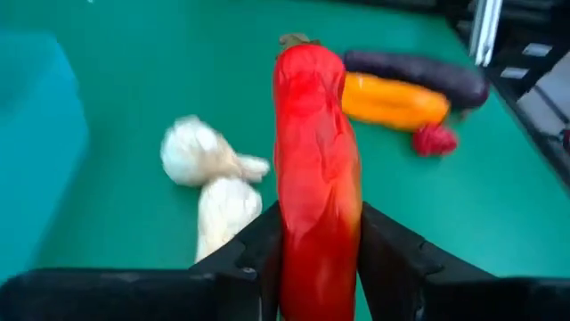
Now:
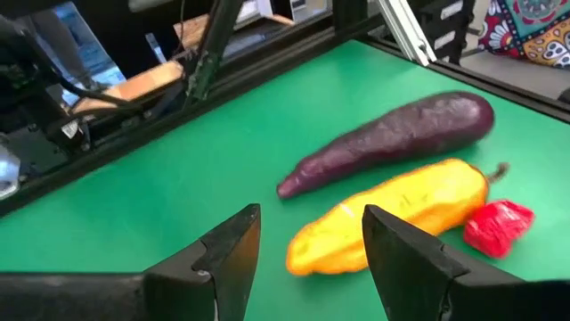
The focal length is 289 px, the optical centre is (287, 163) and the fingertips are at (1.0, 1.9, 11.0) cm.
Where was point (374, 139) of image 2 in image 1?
[405, 62]
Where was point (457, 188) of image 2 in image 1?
[428, 103]
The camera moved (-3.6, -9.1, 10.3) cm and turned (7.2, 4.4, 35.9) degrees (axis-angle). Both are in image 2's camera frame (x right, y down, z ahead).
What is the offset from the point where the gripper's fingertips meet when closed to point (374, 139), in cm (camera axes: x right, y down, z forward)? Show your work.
Same point in image 1: (405, 62)
Lens distortion: small
With the camera's turn undone = (405, 62) rotated by (-7.2, -4.4, -35.9) degrees = (311, 61)
Disparity in y = 61 - 139 = -78 px
Pixels from centre = 61 - 163 = -102 px
Depth = (focal length × move down - pixels from centre × move ahead) / disparity = (289 × (-9.1) - (-102) × 10.3) / (-78) = (-2629.9 - (-1050.6)) / (-78) = -1579.3 / (-78) = 20.2 cm
Right of the camera = (x - centre x) × depth / focal length = (374 - 287) × 20.2 / 289 = 6.1 cm
Down from the camera = (y - centre y) × depth / focal length = (139 - 163) × 20.2 / 289 = -1.7 cm
From the fingertips = (right, down, depth) - fingertips = (6.1, -1.7, 20.2) - (1.0, 1.9, 11.0) = (5.1, -3.6, 9.2) cm
Between the fingers? no
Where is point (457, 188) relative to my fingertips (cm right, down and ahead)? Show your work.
Same point in image 1: (428, 103)
Lens distortion: small
With the camera's turn undone = (428, 103) rotated by (-7.2, -4.4, -35.9) degrees = (352, 79)
Disparity in y = 79 - 188 = -109 px
Pixels from centre = 79 - 163 = -84 px
Depth = (focal length × move down - pixels from centre × move ahead) / disparity = (289 × (-9.1) - (-84) × 10.3) / (-109) = (-2629.9 - (-865.2)) / (-109) = -1764.7 / (-109) = 16.2 cm
Right of the camera = (x - centre x) × depth / focal length = (457 - 287) × 16.2 / 289 = 9.5 cm
Down from the camera = (y - centre y) × depth / focal length = (188 - 163) × 16.2 / 289 = 1.4 cm
From the fingertips = (right, down, depth) - fingertips = (9.5, 1.4, 16.2) - (1.0, 1.9, 11.0) = (8.5, -0.5, 5.2) cm
Between the fingers? no
